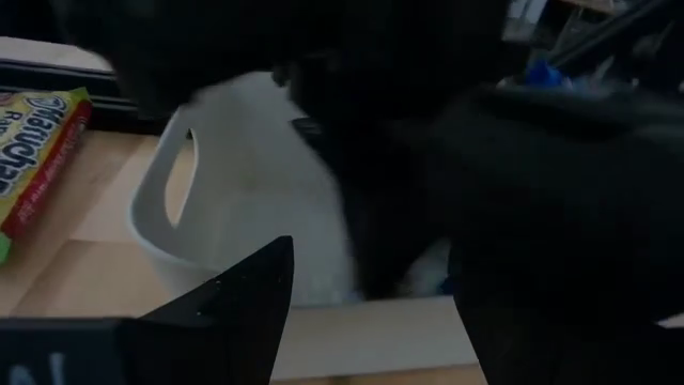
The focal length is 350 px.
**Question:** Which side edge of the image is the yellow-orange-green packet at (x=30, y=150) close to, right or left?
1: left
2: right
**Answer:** 1

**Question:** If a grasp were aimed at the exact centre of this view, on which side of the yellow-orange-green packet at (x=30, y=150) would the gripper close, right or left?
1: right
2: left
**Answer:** 1

